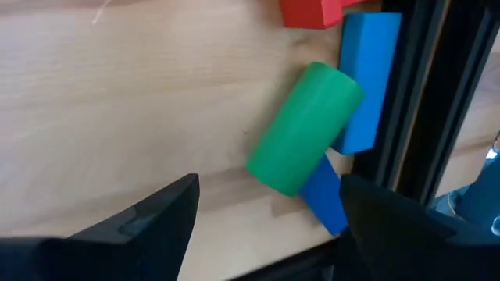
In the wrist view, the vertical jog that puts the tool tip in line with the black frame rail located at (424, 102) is 19 mm up.
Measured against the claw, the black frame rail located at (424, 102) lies right.
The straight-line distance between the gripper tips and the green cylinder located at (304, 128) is 30 mm.
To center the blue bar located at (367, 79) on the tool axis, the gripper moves 52 mm to the right and 39 mm up.
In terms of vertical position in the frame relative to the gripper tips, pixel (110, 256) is further down.
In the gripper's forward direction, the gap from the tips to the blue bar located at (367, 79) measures 41 mm.
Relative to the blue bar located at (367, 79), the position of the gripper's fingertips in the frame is lower.
